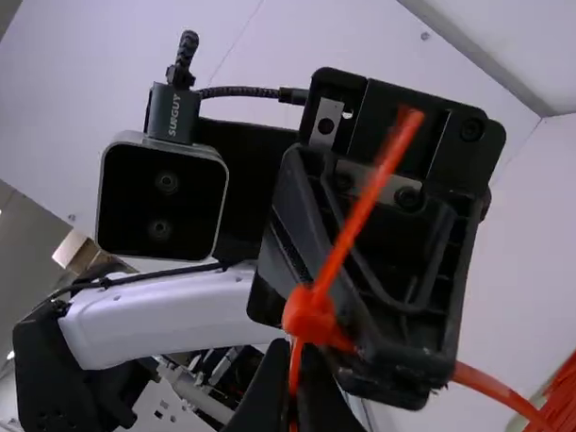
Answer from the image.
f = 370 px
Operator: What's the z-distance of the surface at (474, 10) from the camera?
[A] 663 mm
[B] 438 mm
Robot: A
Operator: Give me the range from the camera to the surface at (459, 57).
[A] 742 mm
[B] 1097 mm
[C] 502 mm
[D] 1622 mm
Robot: A
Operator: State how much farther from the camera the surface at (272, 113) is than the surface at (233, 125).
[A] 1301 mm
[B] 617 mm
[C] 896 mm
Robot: B
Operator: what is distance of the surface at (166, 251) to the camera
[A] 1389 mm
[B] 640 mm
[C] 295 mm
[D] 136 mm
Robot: D
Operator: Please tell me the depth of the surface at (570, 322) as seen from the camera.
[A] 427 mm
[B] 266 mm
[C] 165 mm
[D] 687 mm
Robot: A
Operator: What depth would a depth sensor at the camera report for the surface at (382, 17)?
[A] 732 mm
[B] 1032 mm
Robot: A
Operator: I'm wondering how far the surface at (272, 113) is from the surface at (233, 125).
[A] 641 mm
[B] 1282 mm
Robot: A
